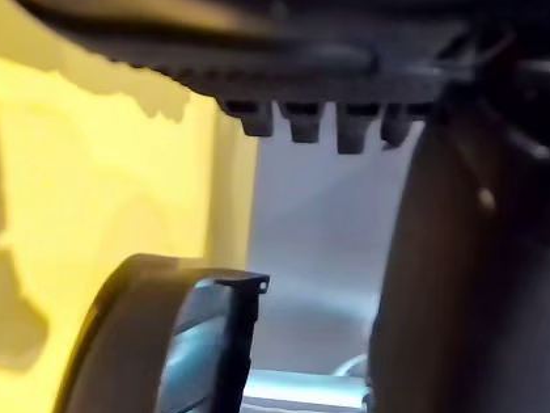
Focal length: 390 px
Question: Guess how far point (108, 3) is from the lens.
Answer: ~1.9 inches

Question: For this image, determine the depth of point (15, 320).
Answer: ~5.3 inches

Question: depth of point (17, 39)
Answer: ~4.9 inches

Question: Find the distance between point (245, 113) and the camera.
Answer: ~4.0 inches

